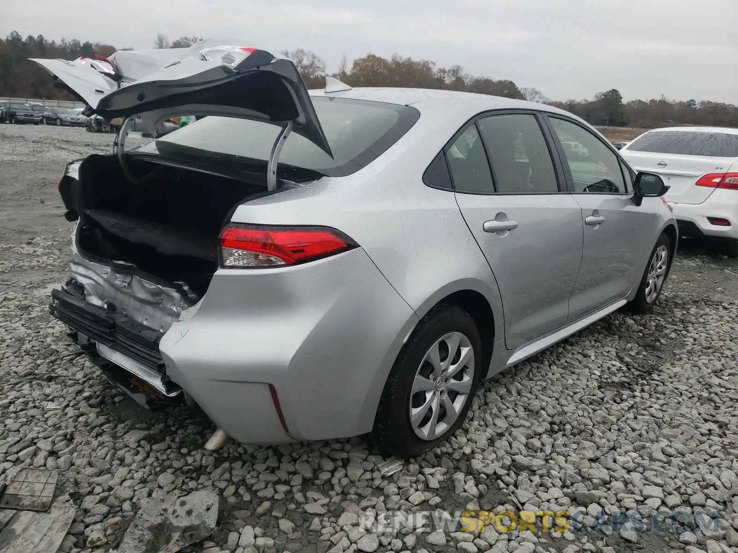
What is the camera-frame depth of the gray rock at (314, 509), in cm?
223.6
